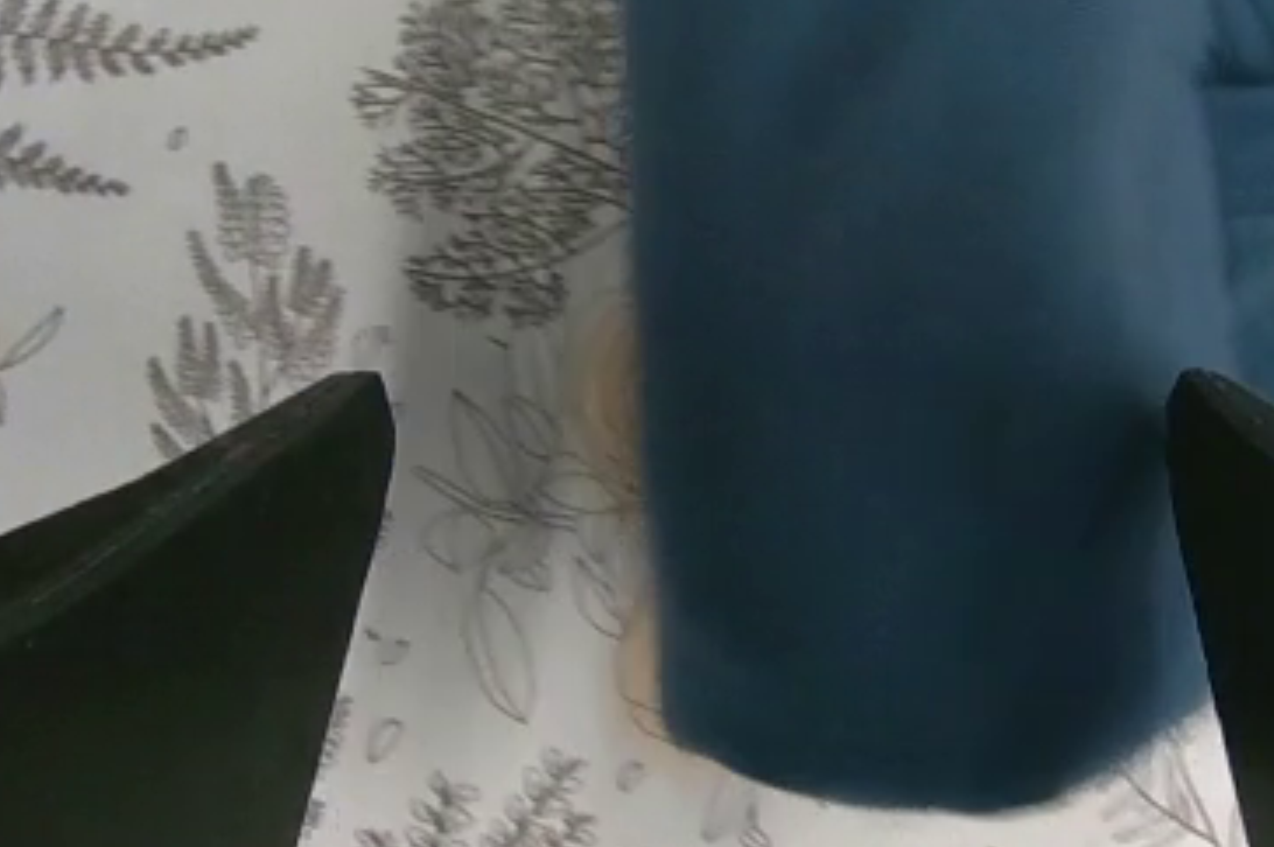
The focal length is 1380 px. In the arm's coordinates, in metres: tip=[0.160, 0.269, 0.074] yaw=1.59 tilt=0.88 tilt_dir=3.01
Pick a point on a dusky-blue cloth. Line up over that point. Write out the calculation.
Dusky-blue cloth: at (1016, 54)
Spot straight below the gripper: (771, 401)
Offset right in the picture ≈ 0.026 m
Offset up in the picture ≈ 0.038 m
Picture right, in the arm's axes = (cos(yaw), sin(yaw)) = (cos(1.59), sin(1.59)) = (-0.019, 1.000)
Picture up, in the arm's axes = (-sin(yaw), cos(yaw)) = (-1.000, -0.019)
Move = offset right × picture right + offset up × picture up = 0.026 × (-0.019, 1.000) + 0.038 × (-1.000, -0.019) = (-0.038, 0.025) m
New position = tip + move = (0.160, 0.269) + (-0.038, 0.025) = (0.122, 0.294) m
Distance to move = √((-0.038)² + 0.025²) = 0.045 m
Lined up before moving (within 0.02 m)? 0.045 ≥ 0.02, so no
